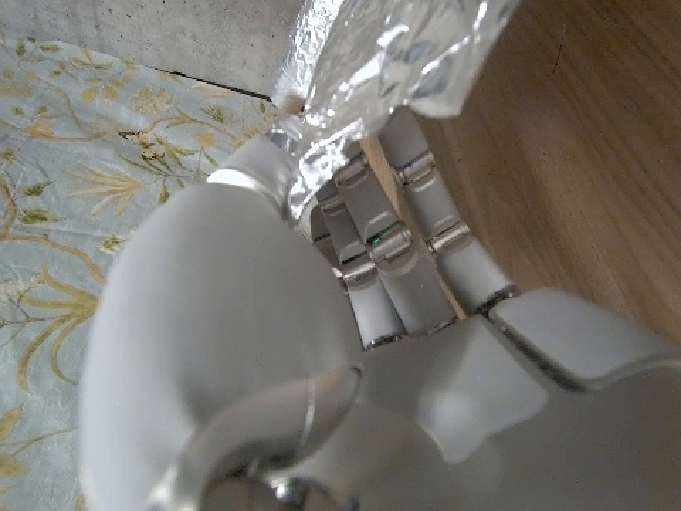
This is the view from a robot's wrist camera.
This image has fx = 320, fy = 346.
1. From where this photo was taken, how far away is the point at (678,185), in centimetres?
18.9 centimetres
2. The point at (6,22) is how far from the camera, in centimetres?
72.5 centimetres
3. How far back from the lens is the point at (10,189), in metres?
0.453 metres
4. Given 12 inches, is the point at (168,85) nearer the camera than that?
no
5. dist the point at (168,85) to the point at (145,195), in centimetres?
29.8 centimetres
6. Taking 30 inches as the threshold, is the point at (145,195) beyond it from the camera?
no
